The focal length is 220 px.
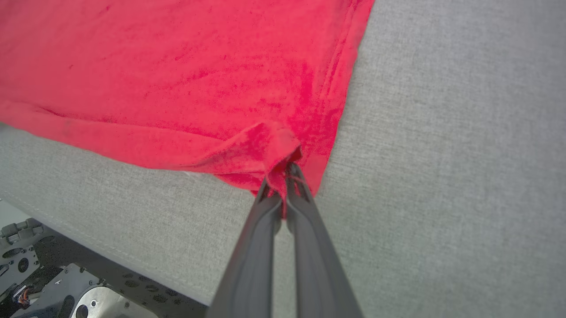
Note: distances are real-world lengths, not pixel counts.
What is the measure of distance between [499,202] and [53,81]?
0.360 meters

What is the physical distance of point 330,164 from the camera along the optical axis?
0.144m

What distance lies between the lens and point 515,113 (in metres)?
0.139

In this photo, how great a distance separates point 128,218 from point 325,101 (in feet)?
0.546

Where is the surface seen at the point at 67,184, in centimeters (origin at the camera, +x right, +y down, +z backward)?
(-17.2, 2.3, -16.7)

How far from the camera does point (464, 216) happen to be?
0.130m

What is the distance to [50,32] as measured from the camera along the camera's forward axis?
20.1cm

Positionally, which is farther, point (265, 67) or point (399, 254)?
point (265, 67)

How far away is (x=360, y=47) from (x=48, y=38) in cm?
29.4

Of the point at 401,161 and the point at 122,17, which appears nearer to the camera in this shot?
the point at 401,161

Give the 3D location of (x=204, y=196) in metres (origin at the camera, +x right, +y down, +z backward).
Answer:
(-0.054, 0.029, -0.151)

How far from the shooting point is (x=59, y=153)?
171 mm

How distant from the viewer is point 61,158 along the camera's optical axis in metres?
0.170

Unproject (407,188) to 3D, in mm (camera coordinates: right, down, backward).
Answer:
(80, 21, -137)

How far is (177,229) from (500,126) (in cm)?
23.1

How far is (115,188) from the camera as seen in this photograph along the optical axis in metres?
0.162

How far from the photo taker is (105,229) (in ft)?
0.518

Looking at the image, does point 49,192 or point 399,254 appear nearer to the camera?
point 399,254

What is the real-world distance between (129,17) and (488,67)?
297mm

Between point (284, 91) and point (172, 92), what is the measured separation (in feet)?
0.287

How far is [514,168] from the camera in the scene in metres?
0.132
